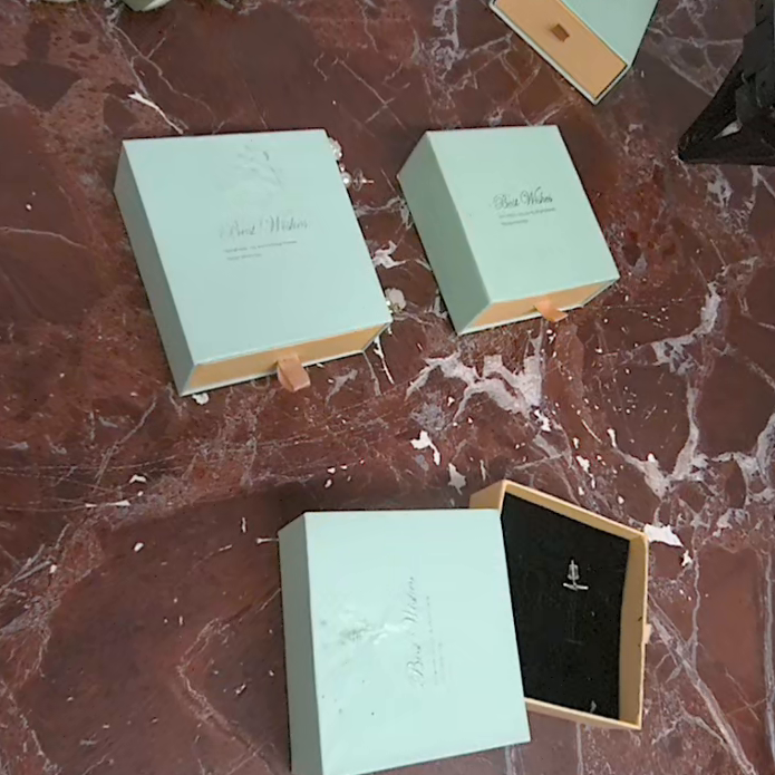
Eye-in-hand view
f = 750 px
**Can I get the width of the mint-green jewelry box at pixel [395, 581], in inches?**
Around 3.8 inches, I'd say.

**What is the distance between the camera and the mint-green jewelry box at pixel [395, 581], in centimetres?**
About 30.2 centimetres from the camera.

